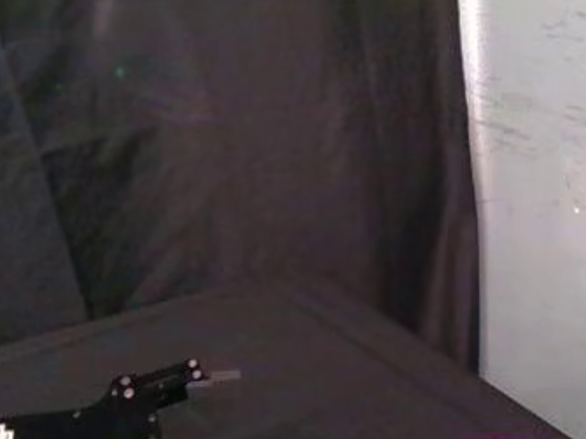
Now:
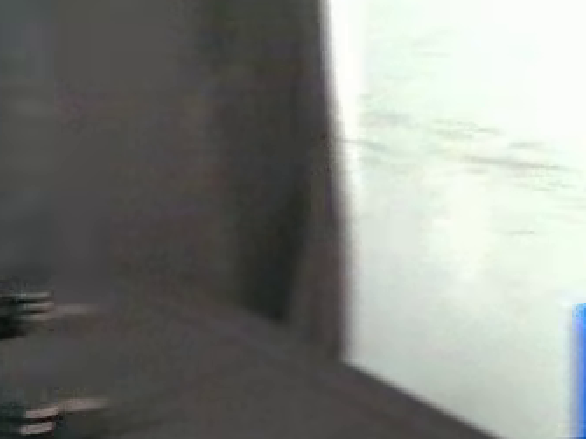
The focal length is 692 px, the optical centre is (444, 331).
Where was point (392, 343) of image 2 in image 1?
[527, 326]
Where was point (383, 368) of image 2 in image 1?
[518, 349]
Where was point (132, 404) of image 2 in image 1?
[281, 426]
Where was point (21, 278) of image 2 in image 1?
[184, 283]
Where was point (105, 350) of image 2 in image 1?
[258, 363]
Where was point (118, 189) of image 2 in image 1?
[264, 195]
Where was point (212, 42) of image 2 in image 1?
[345, 43]
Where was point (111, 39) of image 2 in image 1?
[252, 54]
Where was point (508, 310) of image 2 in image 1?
out of view
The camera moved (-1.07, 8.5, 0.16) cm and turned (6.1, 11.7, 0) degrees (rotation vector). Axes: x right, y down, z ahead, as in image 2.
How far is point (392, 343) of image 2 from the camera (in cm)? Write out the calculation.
Same point in image 1: (527, 326)
Lens distortion: small
Without the rotation = (527, 326) rotated by (-6.1, -11.7, 0) degrees = (385, 400)
Shift in y = 400 - 343 = 57 px
Pixels from centre = 400 - 331 = 69 px
Depth = (focal length * move down - pixels from centre * move ahead) / shift = (692 * 8.5 - 69 * 0.16) / 57 = (5882 - 11.04) / 57 = 5870.96 / 57 = 103.0 cm
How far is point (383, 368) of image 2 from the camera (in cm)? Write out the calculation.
Same point in image 1: (518, 349)
Lens distortion: small
Without the rotation = (518, 349) rotated by (-6.1, -11.7, 0) degrees = (376, 423)
Shift in y = 423 - 368 = 55 px
Pixels from centre = 423 - 331 = 92 px
Depth = (focal length * move down - pixels from centre * move ahead) / shift = (692 * 8.5 - 92 * 0.16) / 55 = (5882 - 14.72) / 55 = 5867.28 / 55 = 106.7 cm
